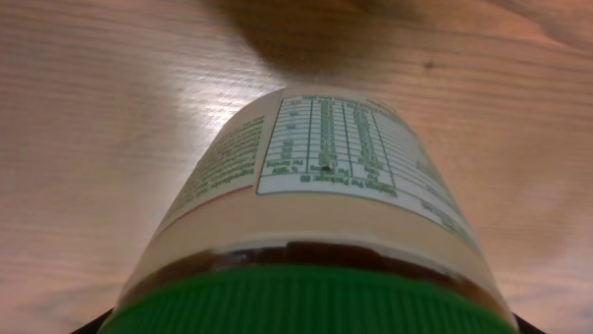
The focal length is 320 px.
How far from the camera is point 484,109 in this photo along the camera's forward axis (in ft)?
0.506

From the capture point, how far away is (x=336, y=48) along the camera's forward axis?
13.4 cm

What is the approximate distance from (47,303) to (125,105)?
171 mm

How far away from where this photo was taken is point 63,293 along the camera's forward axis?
21.5 centimetres

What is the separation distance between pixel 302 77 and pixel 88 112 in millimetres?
97

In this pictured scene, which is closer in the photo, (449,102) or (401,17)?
(401,17)

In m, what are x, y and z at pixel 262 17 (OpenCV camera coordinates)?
(-0.013, -0.059, 0.125)

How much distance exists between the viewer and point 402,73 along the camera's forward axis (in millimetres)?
141

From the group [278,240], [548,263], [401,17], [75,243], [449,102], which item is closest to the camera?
[278,240]

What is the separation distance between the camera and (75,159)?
157 millimetres

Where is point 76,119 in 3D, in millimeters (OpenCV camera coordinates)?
(-100, -22, 146)

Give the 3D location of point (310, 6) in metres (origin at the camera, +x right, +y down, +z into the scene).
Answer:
(0.006, -0.063, 0.124)

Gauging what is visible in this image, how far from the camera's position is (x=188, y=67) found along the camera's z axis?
0.443 ft

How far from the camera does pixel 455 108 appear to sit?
0.153 m

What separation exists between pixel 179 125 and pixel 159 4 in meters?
0.051

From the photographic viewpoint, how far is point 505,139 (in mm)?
165

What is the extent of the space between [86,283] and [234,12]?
0.197 m

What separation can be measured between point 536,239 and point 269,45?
21.9 centimetres

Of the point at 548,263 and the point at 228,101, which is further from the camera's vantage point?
the point at 548,263

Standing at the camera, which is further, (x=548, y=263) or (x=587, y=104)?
(x=548, y=263)

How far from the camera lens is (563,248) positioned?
22.1 cm

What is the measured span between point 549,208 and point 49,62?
278mm

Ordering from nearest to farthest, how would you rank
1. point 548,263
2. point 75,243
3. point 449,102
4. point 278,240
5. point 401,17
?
point 278,240
point 401,17
point 449,102
point 75,243
point 548,263
